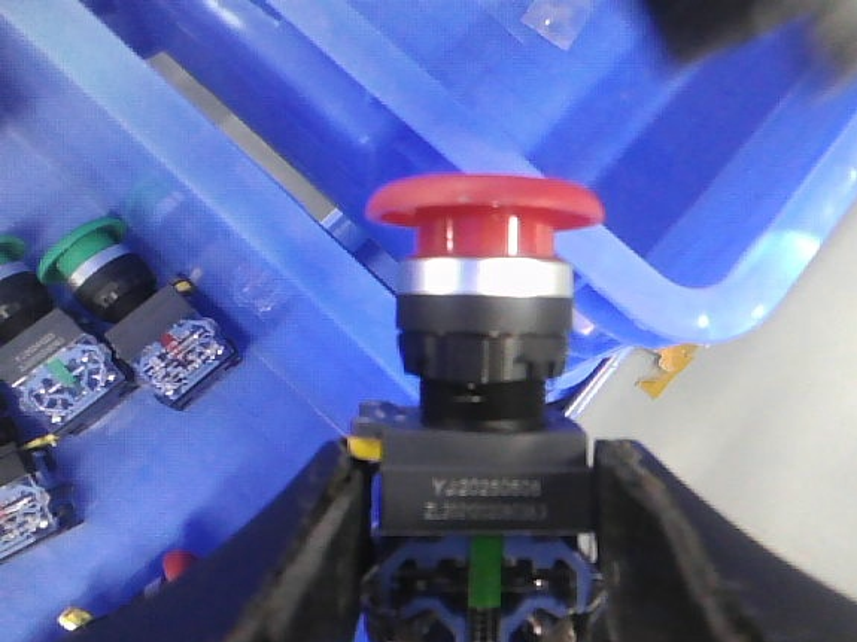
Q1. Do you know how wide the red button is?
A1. 1.1 centimetres

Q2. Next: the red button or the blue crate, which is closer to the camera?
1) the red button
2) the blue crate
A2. 1

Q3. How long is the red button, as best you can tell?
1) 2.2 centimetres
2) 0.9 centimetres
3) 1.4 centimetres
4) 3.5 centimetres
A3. 4

